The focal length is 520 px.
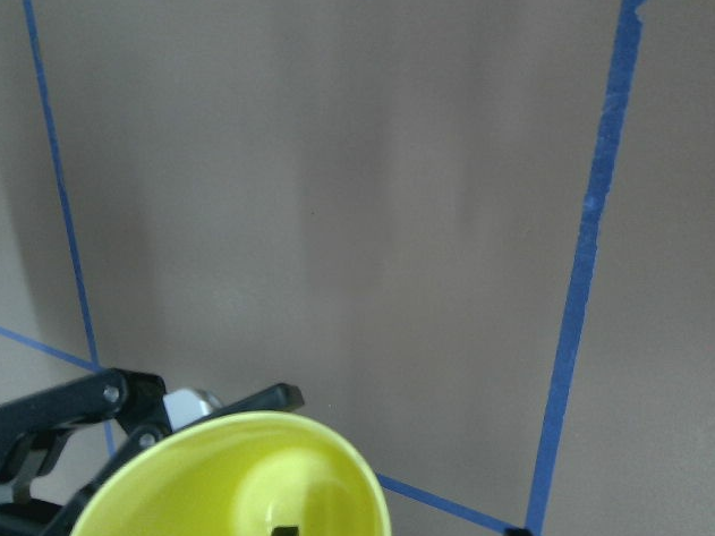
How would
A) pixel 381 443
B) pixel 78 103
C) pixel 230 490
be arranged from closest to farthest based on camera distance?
1. pixel 230 490
2. pixel 381 443
3. pixel 78 103

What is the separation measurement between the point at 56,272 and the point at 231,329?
199 millimetres

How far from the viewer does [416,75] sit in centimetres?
26.2

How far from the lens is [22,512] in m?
0.18

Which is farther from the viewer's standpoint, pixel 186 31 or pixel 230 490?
pixel 186 31

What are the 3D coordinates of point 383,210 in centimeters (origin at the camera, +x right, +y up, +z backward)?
(1.5, 3.3, -29.5)

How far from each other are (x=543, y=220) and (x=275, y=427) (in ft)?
0.56

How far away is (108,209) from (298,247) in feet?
0.57

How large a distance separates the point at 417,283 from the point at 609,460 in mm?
139

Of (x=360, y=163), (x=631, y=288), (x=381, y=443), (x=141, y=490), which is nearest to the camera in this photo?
(x=141, y=490)

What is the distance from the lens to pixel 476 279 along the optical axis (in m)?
0.28

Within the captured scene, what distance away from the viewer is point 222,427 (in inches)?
5.97

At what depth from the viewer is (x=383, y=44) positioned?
264 millimetres

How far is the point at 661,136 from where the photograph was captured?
0.22 m

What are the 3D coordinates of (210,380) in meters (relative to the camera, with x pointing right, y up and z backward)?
(-0.117, -0.089, -0.416)

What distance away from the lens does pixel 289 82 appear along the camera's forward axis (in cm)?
29.6

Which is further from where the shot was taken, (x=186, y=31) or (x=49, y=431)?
(x=186, y=31)

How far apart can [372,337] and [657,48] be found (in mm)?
209

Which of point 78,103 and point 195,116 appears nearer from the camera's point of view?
point 195,116

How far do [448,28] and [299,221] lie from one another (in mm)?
139

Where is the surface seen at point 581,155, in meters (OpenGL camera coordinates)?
(0.103, 0.051, -0.240)

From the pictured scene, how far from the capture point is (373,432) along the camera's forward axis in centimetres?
35.3

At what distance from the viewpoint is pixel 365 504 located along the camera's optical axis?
0.501 ft
